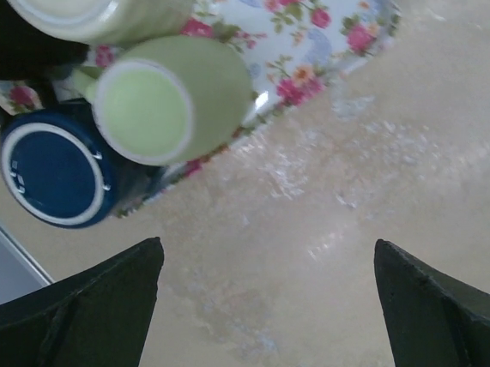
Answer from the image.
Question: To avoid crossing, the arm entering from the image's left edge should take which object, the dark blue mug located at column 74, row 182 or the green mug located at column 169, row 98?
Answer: The dark blue mug

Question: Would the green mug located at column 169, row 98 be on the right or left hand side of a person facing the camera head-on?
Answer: Right

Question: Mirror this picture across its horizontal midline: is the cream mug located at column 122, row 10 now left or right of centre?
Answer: Left

